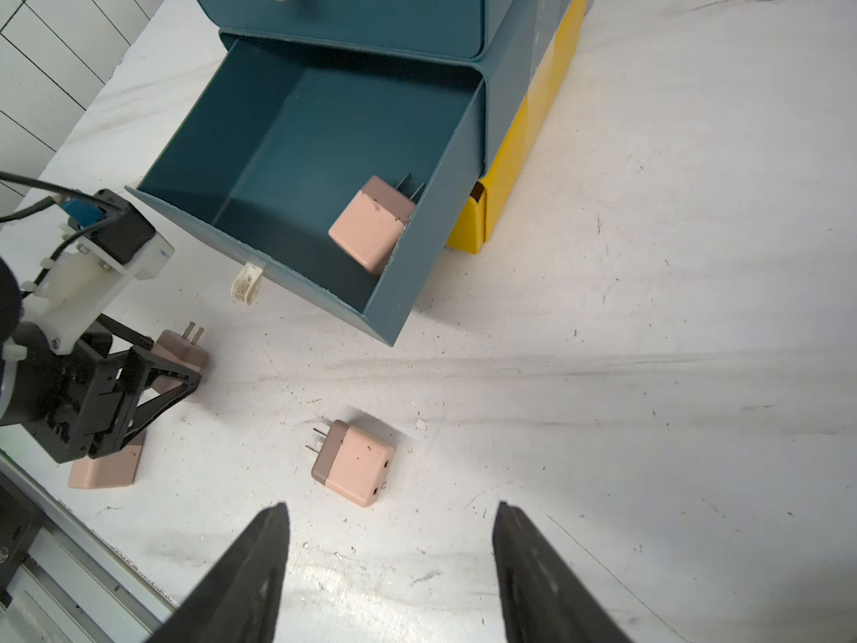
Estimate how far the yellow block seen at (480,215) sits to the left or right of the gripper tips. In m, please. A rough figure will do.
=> Right 0.06 m
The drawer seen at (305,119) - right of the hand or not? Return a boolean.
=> False
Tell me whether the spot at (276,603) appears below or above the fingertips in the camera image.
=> Below
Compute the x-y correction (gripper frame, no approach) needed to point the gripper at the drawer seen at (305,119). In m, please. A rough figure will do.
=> Left 0.07 m, up 0.09 m
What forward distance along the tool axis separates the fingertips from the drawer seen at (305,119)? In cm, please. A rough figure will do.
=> 24 cm
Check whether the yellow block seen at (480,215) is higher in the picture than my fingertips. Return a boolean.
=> True
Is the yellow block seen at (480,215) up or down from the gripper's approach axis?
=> Up
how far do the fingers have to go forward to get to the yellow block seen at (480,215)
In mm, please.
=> 202 mm
